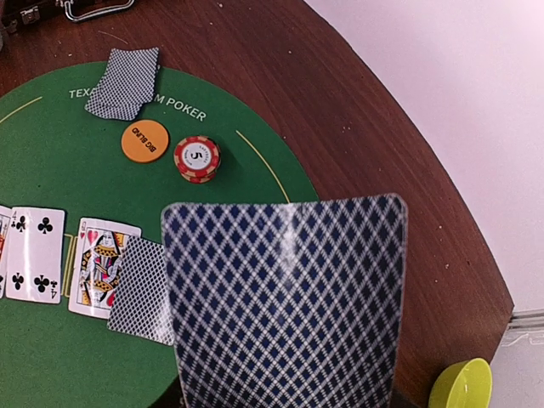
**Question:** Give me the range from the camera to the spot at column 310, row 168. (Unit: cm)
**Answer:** 32.9 cm.

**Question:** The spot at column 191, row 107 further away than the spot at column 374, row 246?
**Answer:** Yes.

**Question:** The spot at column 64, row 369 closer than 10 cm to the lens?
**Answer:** No.

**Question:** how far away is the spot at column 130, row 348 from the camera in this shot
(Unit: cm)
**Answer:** 20.4 cm.

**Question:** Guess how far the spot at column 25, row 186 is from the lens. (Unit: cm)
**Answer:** 20.8 cm.

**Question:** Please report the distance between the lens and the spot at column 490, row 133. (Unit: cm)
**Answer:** 34.4 cm.

